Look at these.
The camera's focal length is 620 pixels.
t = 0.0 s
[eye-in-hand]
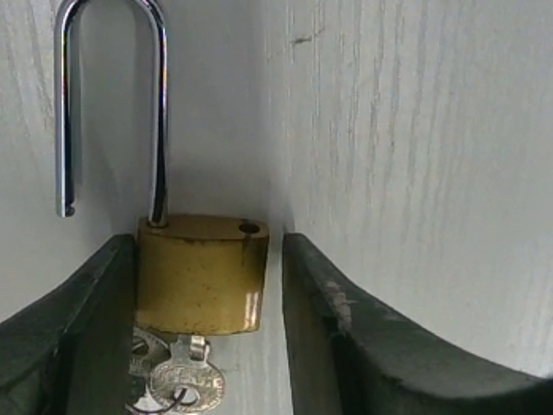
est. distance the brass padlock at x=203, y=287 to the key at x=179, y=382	3.3 cm
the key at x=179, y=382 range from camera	15.6 cm
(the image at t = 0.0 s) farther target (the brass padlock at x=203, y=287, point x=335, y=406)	the brass padlock at x=203, y=287
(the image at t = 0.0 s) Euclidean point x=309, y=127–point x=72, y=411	8.3 cm
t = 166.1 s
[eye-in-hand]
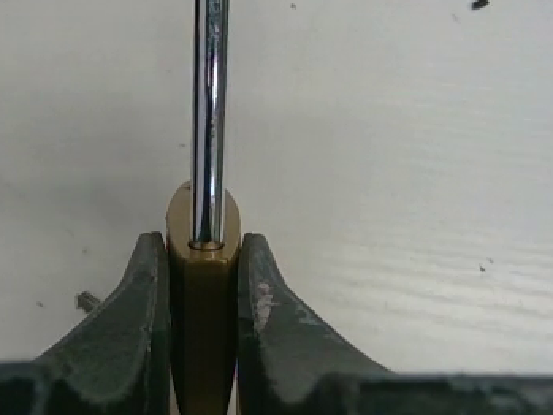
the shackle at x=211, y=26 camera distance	11.1 cm
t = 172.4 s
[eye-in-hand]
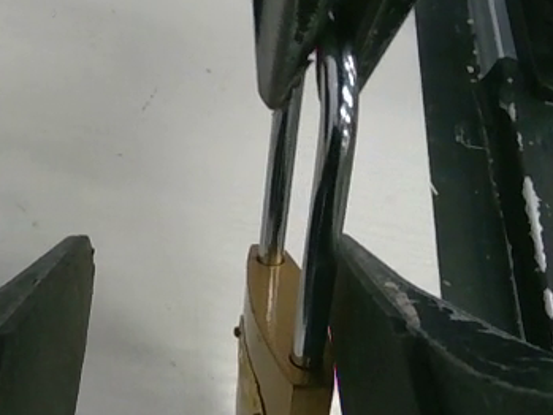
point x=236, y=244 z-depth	24.3 cm
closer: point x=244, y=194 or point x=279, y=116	point x=279, y=116
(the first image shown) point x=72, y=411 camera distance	7.7 cm
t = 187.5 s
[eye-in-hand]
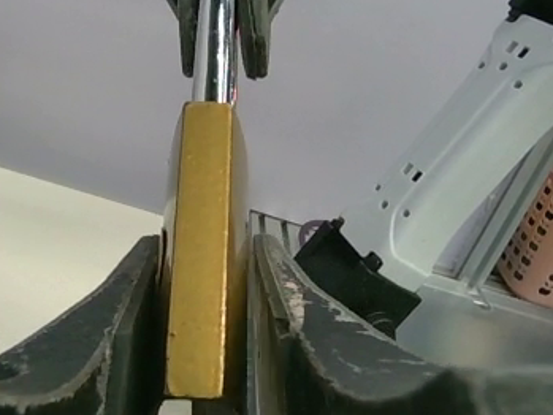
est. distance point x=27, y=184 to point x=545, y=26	51.7 cm
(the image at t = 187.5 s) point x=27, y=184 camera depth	65.3 cm
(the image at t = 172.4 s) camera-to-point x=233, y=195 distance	25.3 cm
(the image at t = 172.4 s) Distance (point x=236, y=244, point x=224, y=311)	2.8 cm
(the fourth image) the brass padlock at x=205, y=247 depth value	10.3 cm
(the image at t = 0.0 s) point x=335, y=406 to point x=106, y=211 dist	8.3 cm
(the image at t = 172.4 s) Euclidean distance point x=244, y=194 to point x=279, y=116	12.0 cm
